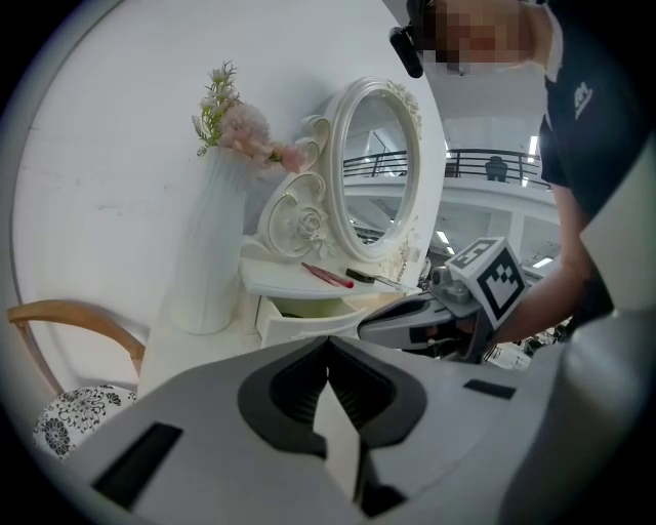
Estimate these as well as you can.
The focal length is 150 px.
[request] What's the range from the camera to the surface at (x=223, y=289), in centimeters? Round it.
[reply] 18 cm
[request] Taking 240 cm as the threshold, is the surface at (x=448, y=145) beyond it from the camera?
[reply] Yes
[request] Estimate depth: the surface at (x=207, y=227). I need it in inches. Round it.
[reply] 6 in
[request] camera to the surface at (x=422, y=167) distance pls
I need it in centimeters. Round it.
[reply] 60 cm
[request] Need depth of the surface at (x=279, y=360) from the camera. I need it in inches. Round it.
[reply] 3 in
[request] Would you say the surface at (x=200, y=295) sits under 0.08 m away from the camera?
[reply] No
